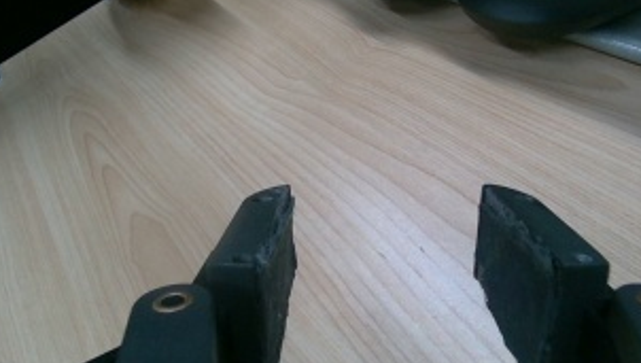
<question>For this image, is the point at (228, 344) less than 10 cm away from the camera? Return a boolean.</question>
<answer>true</answer>
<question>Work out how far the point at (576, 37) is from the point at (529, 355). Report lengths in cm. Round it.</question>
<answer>22 cm</answer>
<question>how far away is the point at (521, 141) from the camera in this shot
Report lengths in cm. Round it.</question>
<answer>22 cm</answer>
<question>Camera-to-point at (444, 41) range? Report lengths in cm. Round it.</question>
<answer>28 cm</answer>
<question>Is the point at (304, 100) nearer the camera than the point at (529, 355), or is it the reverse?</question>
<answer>the point at (529, 355)</answer>
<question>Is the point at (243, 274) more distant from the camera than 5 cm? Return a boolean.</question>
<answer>true</answer>
